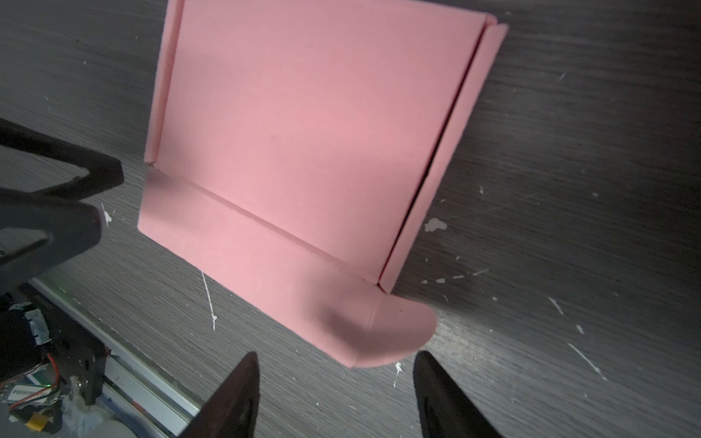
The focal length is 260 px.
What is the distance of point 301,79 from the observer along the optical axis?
0.363ft

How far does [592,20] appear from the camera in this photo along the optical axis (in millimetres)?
114

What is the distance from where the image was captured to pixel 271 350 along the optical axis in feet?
0.591

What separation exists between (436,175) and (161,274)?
227 mm

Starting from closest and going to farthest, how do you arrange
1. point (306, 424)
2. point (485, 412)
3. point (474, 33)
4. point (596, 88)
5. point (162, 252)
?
point (474, 33), point (596, 88), point (485, 412), point (306, 424), point (162, 252)

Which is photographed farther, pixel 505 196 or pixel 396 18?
pixel 505 196

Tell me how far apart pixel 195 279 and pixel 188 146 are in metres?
0.109

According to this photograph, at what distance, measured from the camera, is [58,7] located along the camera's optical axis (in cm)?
21.6

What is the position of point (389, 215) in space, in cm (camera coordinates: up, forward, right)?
(0.1, 10.5, 1.5)

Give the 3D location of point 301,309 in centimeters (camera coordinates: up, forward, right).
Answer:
(-4.0, 12.1, -2.4)

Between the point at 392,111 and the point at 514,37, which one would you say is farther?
the point at 514,37

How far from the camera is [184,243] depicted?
139 mm

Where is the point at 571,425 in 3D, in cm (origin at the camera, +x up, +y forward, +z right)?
(-9.3, 13.0, 10.7)

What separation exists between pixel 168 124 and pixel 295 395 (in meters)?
0.180

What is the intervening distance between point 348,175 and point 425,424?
0.088 meters

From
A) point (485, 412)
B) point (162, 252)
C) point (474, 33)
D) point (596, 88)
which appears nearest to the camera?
point (474, 33)

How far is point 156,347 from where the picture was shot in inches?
8.61

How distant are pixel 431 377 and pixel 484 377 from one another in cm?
8.2

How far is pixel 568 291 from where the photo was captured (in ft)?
0.410

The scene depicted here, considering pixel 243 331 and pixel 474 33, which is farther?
pixel 243 331

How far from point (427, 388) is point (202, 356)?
194 millimetres

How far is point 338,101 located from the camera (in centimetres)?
10.7

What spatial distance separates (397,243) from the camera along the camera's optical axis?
0.346ft
